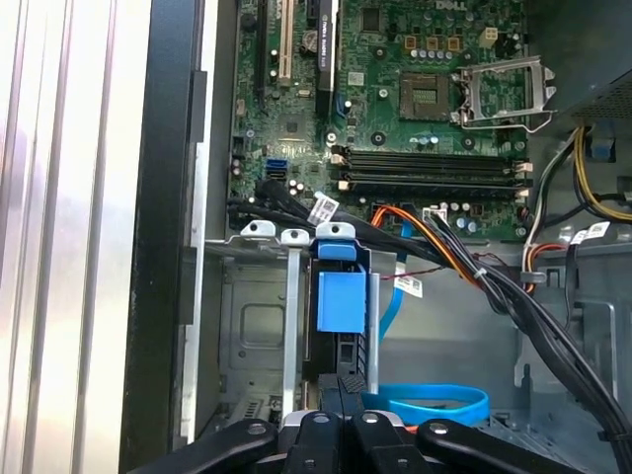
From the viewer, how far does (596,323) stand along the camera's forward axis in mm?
297

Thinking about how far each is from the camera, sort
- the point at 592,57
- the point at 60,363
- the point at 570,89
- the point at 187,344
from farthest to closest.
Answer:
1. the point at 60,363
2. the point at 570,89
3. the point at 592,57
4. the point at 187,344

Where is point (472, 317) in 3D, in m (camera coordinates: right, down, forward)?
(0.134, 0.063, 0.330)

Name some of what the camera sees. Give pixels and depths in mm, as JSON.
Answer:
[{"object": "motherboard", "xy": [395, 110], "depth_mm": 325}, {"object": "disk", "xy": [341, 301], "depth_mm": 171}, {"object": "drive cage", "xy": [248, 327], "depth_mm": 322}]

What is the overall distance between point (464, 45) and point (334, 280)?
0.271 m

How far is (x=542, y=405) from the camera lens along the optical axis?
295 mm

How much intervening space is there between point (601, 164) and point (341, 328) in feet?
1.009

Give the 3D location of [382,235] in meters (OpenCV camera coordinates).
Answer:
(0.044, -0.005, 0.251)

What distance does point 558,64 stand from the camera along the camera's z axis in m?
0.298

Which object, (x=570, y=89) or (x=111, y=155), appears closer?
(x=570, y=89)

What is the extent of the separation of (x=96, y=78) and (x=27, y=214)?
5.21 inches

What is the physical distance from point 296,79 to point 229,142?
3.09 inches

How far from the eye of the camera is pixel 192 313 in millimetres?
159

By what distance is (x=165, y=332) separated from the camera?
15.2 centimetres

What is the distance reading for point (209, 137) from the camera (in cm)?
16.7

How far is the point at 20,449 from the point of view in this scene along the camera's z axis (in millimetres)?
311

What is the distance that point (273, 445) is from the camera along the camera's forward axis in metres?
0.103

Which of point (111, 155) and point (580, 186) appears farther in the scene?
point (111, 155)
